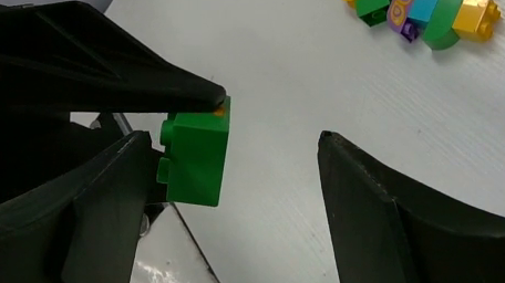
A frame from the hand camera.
the way the yellow brick at (476, 17) has to move sideways to be horizontally centred in the shot: left.
camera-frame move from the yellow brick at (476, 17) to the green curved brick at (440, 35): 2.2 cm to the left, 1.3 cm down and 1.5 cm forward
